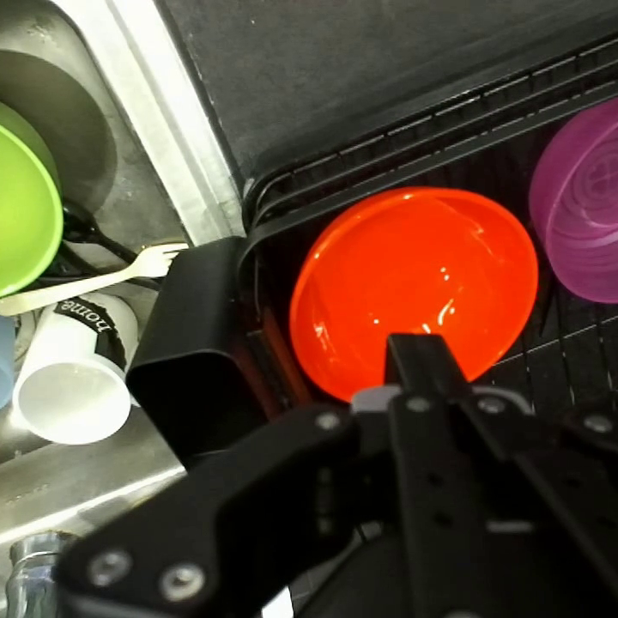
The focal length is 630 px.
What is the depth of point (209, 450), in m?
0.33
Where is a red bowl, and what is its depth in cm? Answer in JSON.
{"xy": [421, 263], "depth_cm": 38.6}
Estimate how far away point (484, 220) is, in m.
0.34
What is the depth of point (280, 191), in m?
0.34
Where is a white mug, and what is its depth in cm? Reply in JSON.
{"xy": [70, 396], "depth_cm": 51.6}
